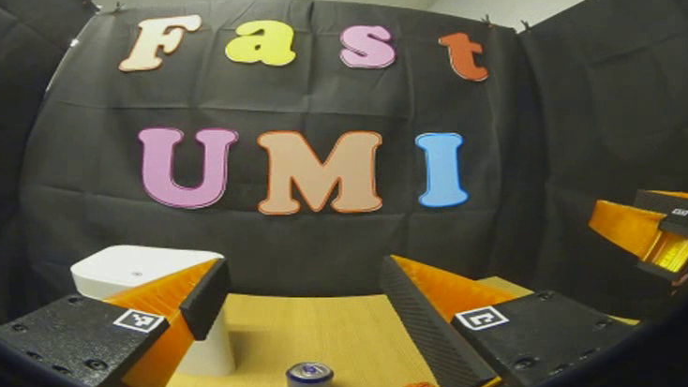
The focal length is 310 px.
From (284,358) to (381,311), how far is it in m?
0.334

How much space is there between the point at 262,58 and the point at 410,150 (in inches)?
21.56

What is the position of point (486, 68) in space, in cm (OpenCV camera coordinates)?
(53.0, -47.0, 87.8)

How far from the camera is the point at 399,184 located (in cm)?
83.7

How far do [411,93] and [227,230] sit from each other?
27.94 inches

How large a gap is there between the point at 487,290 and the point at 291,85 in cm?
81.6

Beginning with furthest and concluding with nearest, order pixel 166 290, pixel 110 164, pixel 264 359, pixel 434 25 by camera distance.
1. pixel 434 25
2. pixel 110 164
3. pixel 264 359
4. pixel 166 290

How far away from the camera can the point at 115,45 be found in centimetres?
66.5

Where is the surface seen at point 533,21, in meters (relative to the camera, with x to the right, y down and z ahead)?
(0.818, -0.722, 0.815)

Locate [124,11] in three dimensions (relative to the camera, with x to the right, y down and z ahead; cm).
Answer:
(-82.9, -74.6, 67.1)

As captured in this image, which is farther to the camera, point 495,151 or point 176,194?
point 495,151

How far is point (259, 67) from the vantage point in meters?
0.774

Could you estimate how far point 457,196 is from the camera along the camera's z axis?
86.3cm

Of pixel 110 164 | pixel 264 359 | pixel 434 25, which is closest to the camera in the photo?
pixel 264 359

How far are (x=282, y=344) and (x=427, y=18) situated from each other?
120.9 centimetres

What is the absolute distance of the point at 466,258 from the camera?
0.890m

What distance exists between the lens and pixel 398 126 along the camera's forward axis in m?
0.824

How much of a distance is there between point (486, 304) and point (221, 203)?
77.7cm

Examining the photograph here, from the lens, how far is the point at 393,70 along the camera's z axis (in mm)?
823

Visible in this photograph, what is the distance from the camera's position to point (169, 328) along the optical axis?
75 mm

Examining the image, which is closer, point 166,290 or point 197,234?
point 166,290

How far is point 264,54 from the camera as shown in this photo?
0.787m
